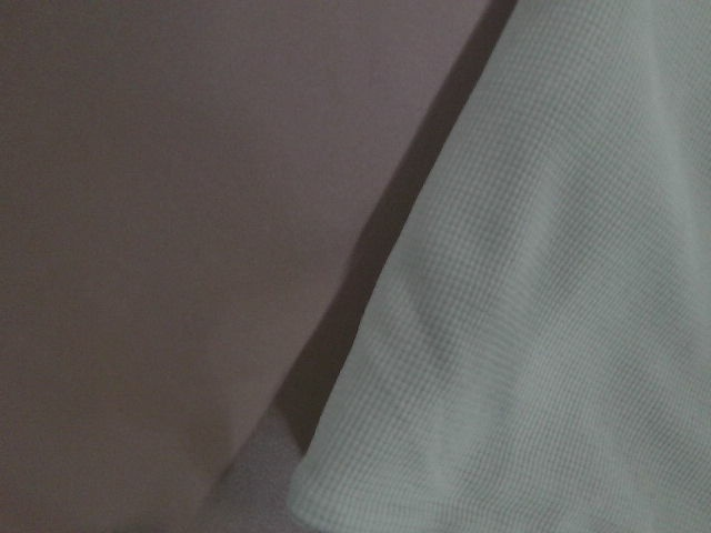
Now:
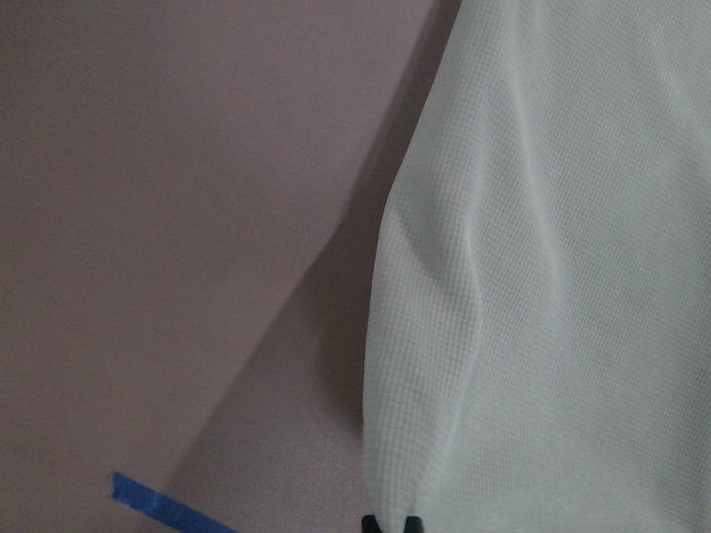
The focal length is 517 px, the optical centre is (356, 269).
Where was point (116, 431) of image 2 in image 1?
[111, 486]
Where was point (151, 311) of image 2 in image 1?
[158, 332]
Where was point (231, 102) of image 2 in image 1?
[265, 60]
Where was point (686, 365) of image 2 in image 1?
out of view
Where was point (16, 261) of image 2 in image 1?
out of view
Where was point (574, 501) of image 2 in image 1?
out of view
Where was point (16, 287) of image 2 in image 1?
out of view
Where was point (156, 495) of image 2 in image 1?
out of view
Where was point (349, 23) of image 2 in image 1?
out of view
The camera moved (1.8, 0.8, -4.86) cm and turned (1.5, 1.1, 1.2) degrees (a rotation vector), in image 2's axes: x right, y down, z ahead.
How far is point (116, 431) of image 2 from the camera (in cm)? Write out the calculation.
In image 1: (111, 486)
Lens distortion: small
Corrected for the turn = (111, 486) rotated by (-1.5, -1.1, -1.2) degrees = (101, 510)
Parallax in y = 510 - 431 = 79 px
Pixels from centre = 510 - 269 = 241 px
Depth = (focal length × move down - pixels from centre × move ahead) / parallax = (517 × 0.8 - 241 × (-4.86)) / 79 = (413.6 - (-1171.26)) / 79 = 1584.86 / 79 = 20.1 cm
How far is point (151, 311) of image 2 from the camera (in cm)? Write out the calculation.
In image 1: (158, 332)
Lens distortion: small
Corrected for the turn = (158, 332) rotated by (-1.5, -1.1, -1.2) degrees = (147, 351)
Parallax in y = 351 - 311 = 40 px
Pixels from centre = 351 - 269 = 82 px
Depth = (focal length × move down - pixels from centre × move ahead) / parallax = (517 × 0.8 - 82 × (-4.86)) / 40 = (413.6 - (-398.52)) / 40 = 812.12 / 40 = 20.3 cm
